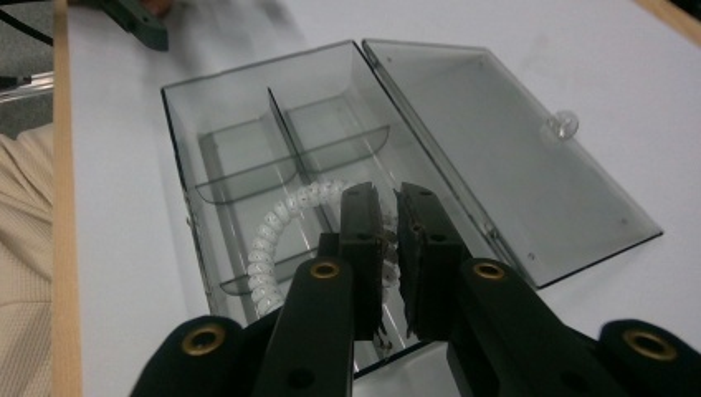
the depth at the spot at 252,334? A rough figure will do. ~6 centimeters
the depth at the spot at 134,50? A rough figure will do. ~29 centimeters
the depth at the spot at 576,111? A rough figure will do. ~27 centimeters
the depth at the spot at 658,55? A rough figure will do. ~31 centimeters
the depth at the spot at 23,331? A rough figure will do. ~22 centimeters
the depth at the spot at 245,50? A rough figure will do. ~29 centimeters
